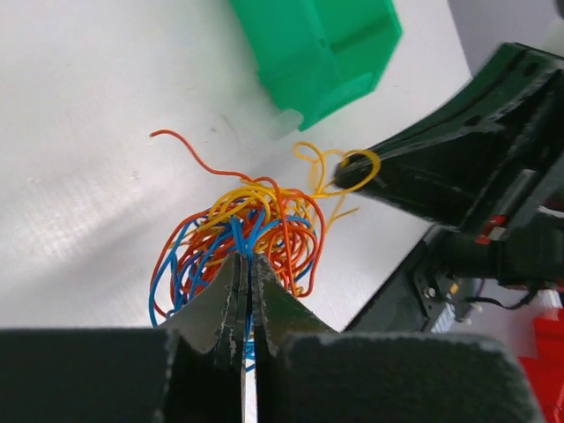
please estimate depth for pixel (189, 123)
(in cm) 30.2 centimetres
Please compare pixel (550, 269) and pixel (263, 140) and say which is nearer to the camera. pixel (263, 140)
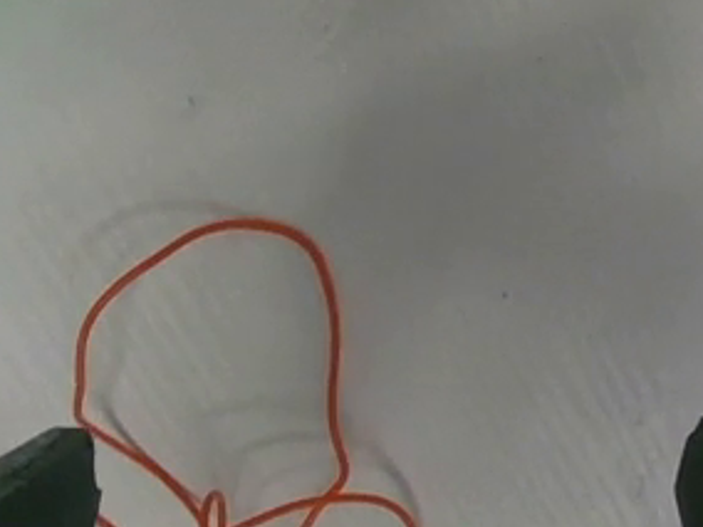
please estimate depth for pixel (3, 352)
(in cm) 23.9 centimetres
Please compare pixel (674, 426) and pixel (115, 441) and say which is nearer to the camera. pixel (674, 426)
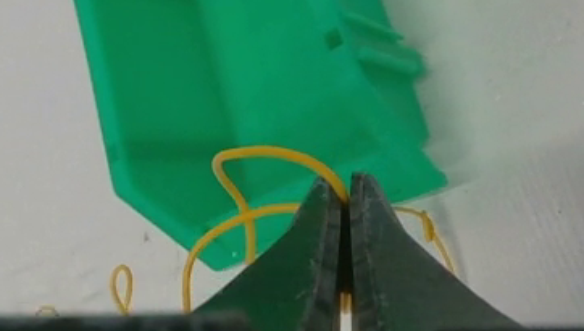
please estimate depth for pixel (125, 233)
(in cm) 40.5 centimetres
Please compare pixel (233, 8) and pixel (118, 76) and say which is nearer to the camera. pixel (118, 76)
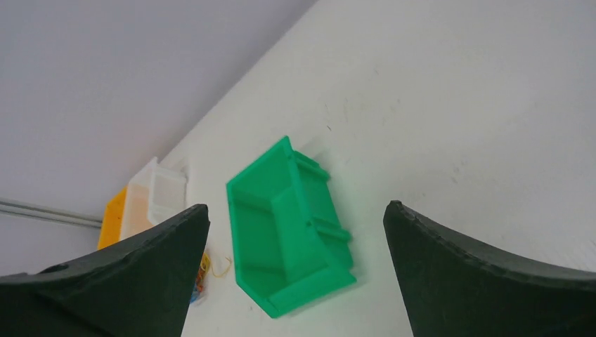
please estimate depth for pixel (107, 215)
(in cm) 73.7 centimetres
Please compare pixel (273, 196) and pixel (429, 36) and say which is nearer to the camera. pixel (429, 36)
